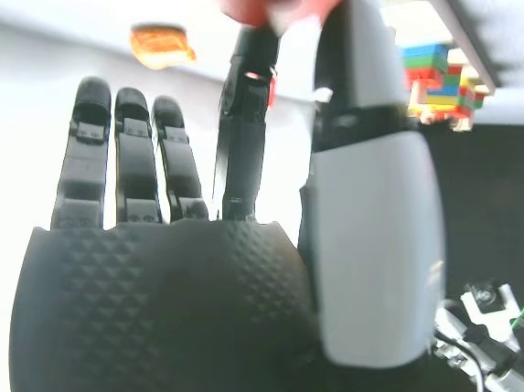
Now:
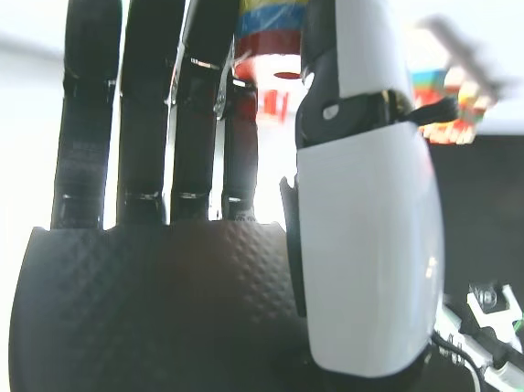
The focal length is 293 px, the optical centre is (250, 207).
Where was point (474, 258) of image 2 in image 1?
[467, 250]
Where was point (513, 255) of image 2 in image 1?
[506, 247]
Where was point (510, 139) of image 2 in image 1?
[507, 129]
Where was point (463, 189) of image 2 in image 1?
[457, 180]
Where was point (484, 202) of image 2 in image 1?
[478, 193]
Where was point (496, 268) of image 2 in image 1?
[488, 260]
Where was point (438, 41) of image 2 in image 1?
[442, 8]
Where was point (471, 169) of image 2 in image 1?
[466, 159]
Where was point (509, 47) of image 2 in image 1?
[520, 19]
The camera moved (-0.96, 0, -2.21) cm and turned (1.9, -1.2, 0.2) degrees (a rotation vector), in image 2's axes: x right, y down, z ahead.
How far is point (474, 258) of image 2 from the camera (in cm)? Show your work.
Match in image 1: (467, 250)
Lens distortion: too large to triangulate
Depth by eye ≈ 69.8 cm
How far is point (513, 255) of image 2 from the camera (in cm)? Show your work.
Match in image 1: (506, 247)
Lens distortion: too large to triangulate
Depth by eye ≈ 65.7 cm
